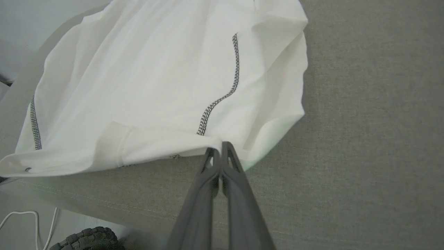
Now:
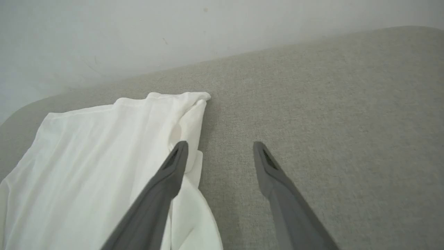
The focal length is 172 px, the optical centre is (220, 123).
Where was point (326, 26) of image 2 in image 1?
out of view
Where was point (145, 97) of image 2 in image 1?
out of view
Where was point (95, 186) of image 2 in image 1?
[159, 31]
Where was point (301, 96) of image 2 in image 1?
out of view
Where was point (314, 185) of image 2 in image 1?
[355, 13]
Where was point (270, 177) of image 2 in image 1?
on the gripper
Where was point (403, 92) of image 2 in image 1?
out of view
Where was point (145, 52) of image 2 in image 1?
out of view
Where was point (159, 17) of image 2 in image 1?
out of view
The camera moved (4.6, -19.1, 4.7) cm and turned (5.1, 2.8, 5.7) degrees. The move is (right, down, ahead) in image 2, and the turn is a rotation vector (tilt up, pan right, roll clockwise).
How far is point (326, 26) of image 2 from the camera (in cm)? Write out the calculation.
Match in image 1: out of view, so can't triangulate
Depth ≈ 40.4 cm
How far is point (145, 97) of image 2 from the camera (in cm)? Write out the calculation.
Match in image 1: out of view, so can't triangulate
Depth ≈ 31.5 cm
